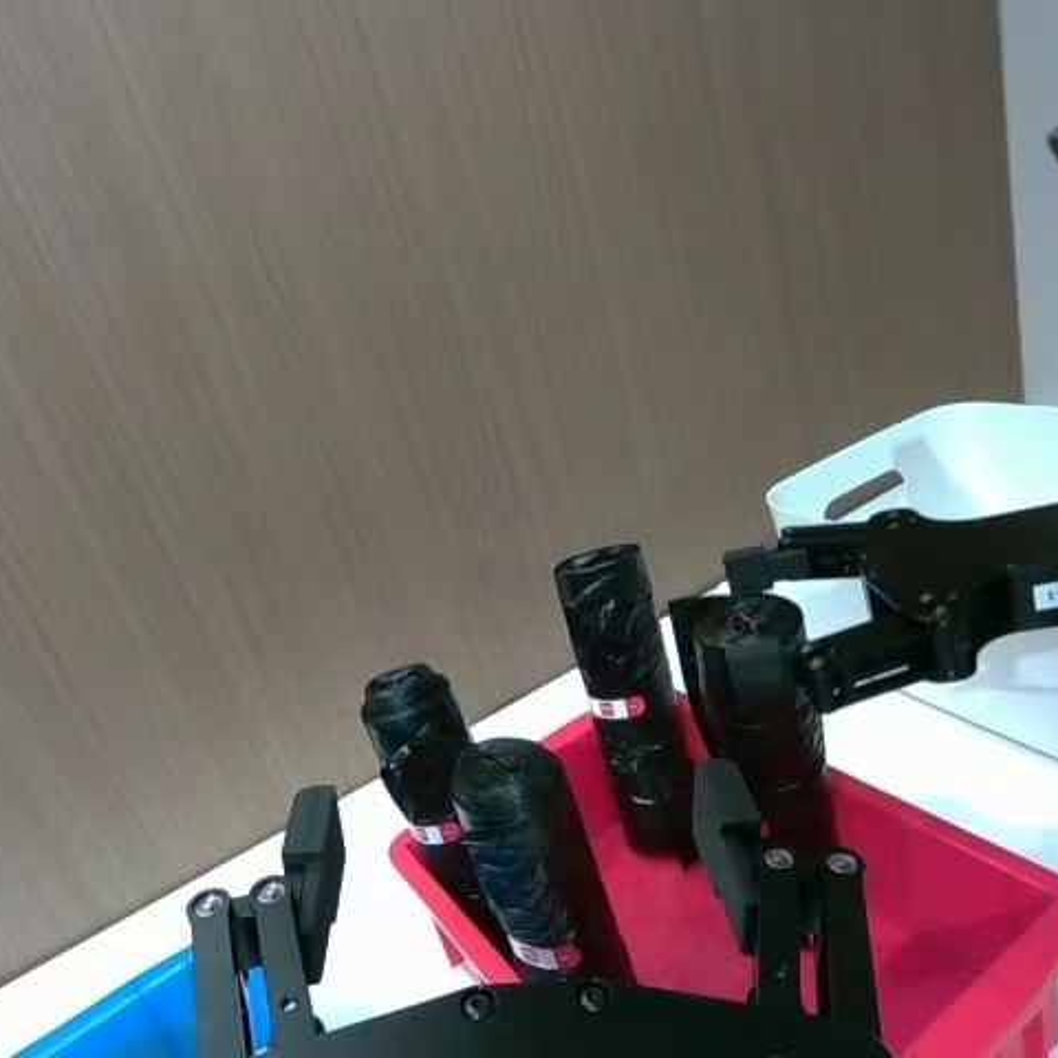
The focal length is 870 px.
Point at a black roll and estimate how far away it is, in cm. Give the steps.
Location: (525, 836)
Endpoints: (482, 886), (590, 849)
Size in pixels = sqrt((590 - 482)^2 + (886 - 849)^2) = 114 px
Real size ≈ 4.1 cm
Depth = focal length * real size / size in pixels = 870 * 4.1 / 114 = 31.3 cm
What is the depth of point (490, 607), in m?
0.632
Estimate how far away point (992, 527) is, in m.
0.311
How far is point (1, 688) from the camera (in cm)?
49.4
